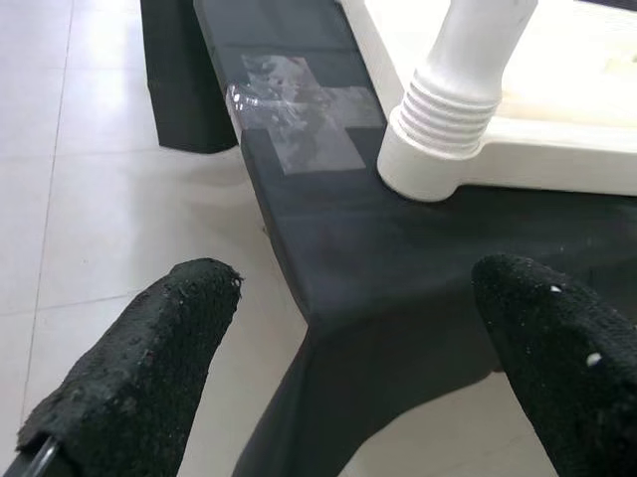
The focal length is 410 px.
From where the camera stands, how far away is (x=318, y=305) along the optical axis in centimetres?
18.5

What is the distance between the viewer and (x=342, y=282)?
191 millimetres

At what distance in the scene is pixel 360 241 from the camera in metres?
0.21

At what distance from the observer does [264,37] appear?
33.9 cm

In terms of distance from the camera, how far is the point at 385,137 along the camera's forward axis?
23.6 centimetres

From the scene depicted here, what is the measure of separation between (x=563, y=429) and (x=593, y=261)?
20.9 cm

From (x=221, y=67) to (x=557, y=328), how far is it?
0.971 ft

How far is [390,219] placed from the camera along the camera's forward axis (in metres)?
0.22

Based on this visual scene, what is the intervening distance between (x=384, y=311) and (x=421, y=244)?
4.4cm

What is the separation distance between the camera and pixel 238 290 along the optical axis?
0.11 metres

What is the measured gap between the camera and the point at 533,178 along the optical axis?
252mm

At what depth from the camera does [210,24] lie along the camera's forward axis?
340 mm

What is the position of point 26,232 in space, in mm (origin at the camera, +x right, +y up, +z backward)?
(-735, 16, -1003)

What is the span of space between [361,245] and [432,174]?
5.8 centimetres

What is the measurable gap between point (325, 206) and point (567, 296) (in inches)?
6.15

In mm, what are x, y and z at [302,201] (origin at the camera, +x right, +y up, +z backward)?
(-11, 20, -222)

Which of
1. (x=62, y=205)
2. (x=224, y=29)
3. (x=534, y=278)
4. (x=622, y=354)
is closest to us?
(x=622, y=354)

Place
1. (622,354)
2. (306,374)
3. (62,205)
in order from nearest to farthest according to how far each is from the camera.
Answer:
(622,354)
(306,374)
(62,205)

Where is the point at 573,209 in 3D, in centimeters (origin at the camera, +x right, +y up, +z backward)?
(16.3, 1.9, -26.1)

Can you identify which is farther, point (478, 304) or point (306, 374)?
point (306, 374)

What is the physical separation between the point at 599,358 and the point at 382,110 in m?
0.26

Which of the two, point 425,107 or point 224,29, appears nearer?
point 425,107

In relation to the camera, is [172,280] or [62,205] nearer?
[172,280]
